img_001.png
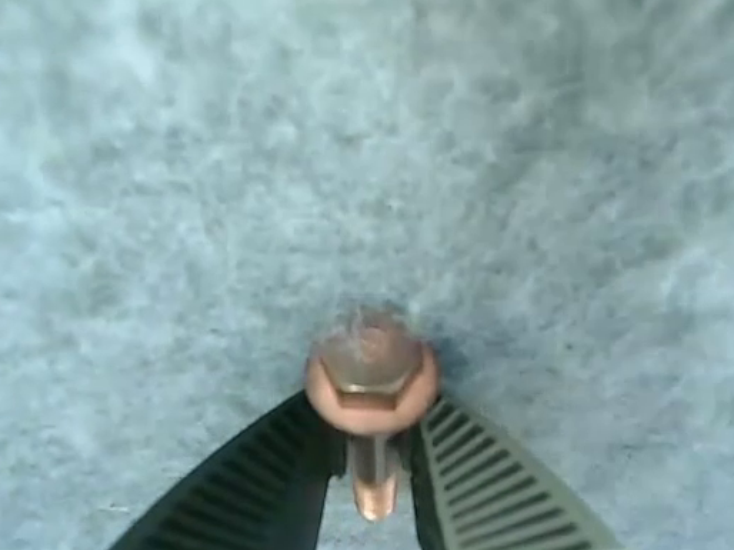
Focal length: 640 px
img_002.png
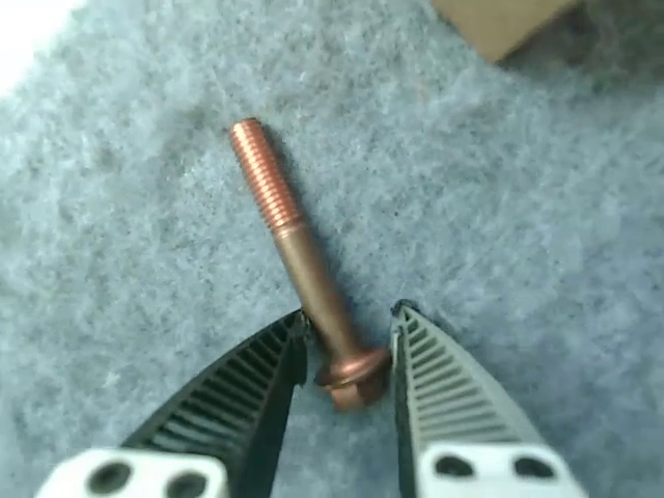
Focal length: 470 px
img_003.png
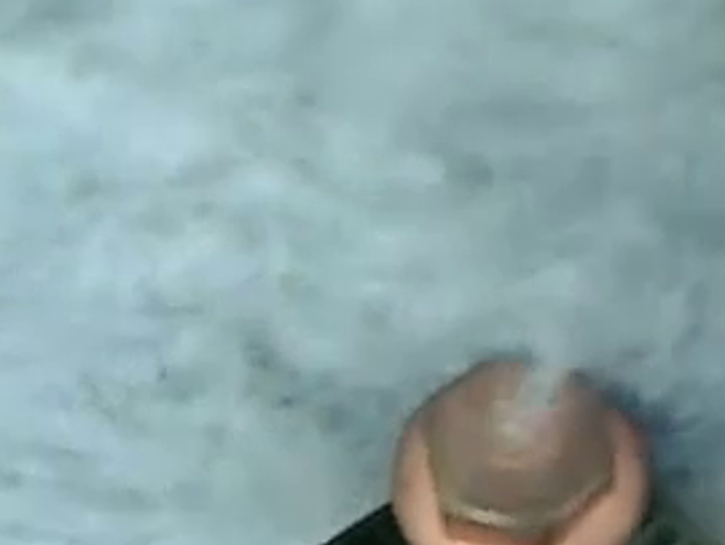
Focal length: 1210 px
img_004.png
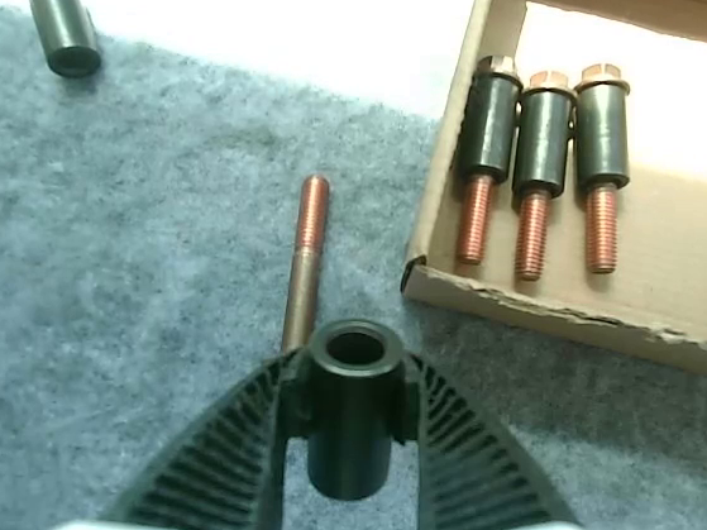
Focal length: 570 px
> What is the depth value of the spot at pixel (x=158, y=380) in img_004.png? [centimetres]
19.0 centimeters
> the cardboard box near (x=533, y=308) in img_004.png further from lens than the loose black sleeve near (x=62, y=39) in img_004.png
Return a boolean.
false
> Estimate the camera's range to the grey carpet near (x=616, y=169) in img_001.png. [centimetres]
8.3 centimeters
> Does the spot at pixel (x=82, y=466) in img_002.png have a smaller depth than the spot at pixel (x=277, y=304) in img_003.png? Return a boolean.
true
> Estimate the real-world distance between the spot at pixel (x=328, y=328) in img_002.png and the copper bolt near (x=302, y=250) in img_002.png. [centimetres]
2.2 centimeters
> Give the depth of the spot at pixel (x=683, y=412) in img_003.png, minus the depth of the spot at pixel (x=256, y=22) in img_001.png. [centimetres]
3.0 centimeters
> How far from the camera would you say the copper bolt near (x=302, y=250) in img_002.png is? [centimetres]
12.4 centimeters
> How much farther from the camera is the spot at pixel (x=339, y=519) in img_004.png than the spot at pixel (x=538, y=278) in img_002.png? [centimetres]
5.6 centimeters
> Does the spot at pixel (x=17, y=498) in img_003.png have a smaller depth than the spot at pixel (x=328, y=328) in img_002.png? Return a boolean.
false
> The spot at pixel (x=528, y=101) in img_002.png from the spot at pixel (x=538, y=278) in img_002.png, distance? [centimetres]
4.5 centimeters
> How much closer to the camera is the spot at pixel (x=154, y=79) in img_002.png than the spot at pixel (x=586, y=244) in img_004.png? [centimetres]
7.8 centimeters
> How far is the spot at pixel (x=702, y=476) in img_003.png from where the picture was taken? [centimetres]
10.8 centimeters
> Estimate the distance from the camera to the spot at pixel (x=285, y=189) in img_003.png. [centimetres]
8.6 centimeters
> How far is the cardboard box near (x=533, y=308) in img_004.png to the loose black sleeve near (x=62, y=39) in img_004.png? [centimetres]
18.2 centimeters
